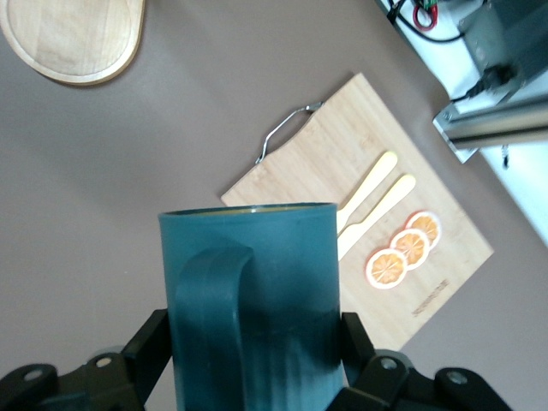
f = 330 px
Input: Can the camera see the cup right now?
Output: Yep.
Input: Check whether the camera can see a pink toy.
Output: Nope.
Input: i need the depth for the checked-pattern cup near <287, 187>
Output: Not in the image.
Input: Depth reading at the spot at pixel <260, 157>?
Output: 41.8 centimeters.
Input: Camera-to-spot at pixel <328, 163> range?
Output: 42.1 centimeters.
